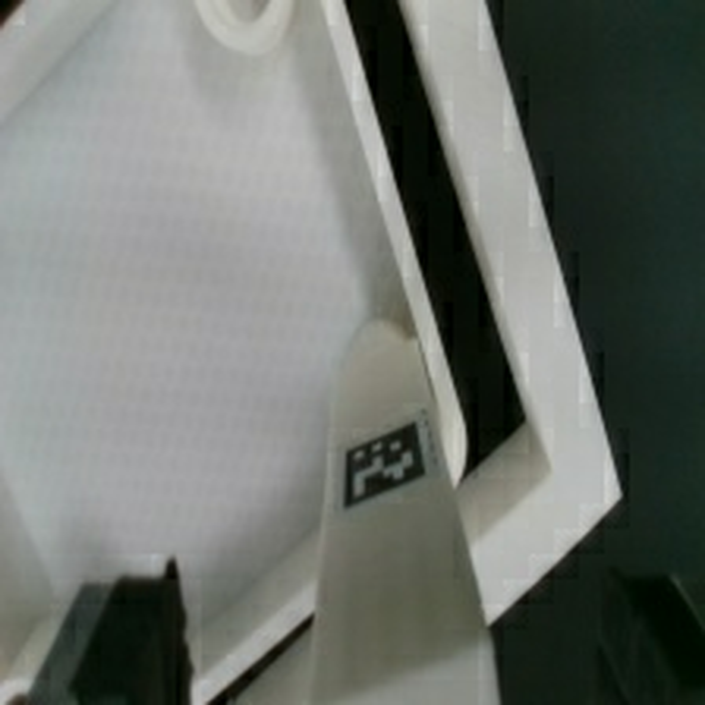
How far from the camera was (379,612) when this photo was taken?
0.091 m

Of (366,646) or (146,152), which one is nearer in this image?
(366,646)

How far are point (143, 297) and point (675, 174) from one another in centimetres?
21.2

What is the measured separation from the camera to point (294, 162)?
0.630ft

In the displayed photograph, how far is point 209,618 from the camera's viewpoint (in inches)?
8.73

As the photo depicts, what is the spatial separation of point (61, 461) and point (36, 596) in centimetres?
3.6

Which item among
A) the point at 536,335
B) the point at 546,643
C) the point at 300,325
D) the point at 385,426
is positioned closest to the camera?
the point at 385,426

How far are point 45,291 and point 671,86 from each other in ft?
0.816

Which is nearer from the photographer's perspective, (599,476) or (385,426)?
(385,426)

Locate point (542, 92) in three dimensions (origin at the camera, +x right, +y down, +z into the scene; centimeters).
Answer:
(7.1, -5.5, 19.1)

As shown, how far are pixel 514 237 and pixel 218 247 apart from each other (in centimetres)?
11.2

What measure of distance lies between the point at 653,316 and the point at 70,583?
255mm

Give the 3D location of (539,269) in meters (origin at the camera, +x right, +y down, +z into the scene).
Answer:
(0.063, -0.015, 0.174)

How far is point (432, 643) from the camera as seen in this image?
82mm

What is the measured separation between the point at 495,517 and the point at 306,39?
0.124 meters

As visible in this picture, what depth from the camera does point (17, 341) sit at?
0.201 metres

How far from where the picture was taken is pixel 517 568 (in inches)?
7.52

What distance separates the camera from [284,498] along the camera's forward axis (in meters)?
0.214

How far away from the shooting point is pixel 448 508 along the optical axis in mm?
105

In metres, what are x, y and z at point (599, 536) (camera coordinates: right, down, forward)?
(0.106, 0.047, 0.219)

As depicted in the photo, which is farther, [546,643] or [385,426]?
[546,643]

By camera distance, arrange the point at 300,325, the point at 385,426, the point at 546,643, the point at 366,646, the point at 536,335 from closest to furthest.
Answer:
the point at 366,646 < the point at 385,426 < the point at 536,335 < the point at 300,325 < the point at 546,643

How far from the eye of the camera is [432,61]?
0.532 feet
